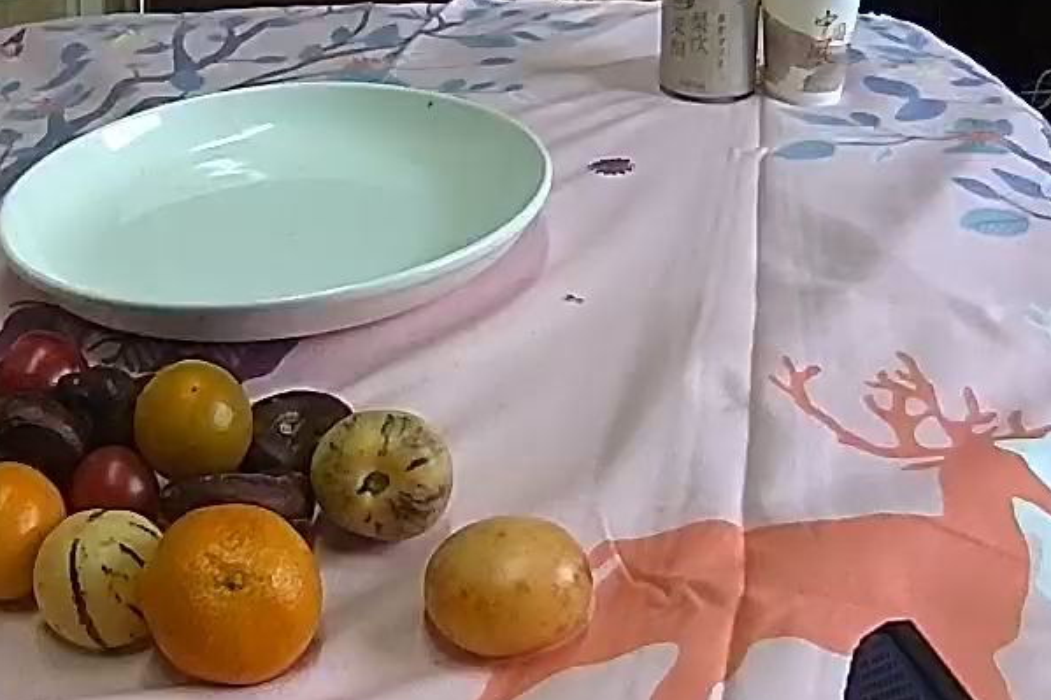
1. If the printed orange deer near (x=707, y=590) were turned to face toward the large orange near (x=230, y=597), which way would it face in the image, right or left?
left
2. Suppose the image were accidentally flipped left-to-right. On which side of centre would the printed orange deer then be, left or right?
left
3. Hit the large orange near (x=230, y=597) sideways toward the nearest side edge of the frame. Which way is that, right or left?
left
